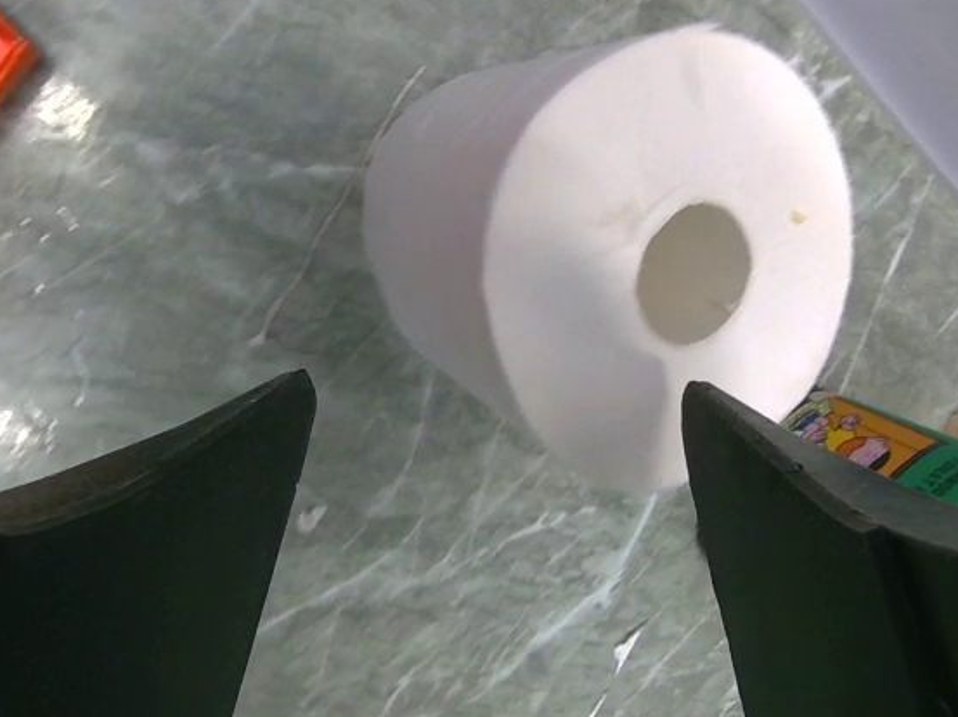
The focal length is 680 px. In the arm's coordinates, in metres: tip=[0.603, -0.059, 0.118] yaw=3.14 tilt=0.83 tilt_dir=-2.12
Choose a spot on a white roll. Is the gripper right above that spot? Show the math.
White roll: at (610, 227)
Where the gripper would land: (493, 391)
Offset right in the picture ≈ 0.023 m
Offset up in the picture ≈ 0.036 m
Picture right, in the arm's axes = (cos(yaw), sin(yaw)) = (cos(3.14), sin(3.14)) = (-1.000, 0.002)
Picture up, in the arm's axes = (-sin(yaw), cos(yaw)) = (-0.002, -1.000)
Move = offset right × picture right + offset up × picture up = 0.023 × (-1.000, 0.002) + 0.036 × (-0.002, -1.000) = (-0.023, -0.036) m
New position = tip + move = (0.603, -0.059) + (-0.023, -0.036) = (0.580, -0.095) m
Length of the move = √((-0.023)² + (-0.036)²) = 0.043 m
Lined up (within 0.02 m)? 0.043 ≥ 0.02, so no
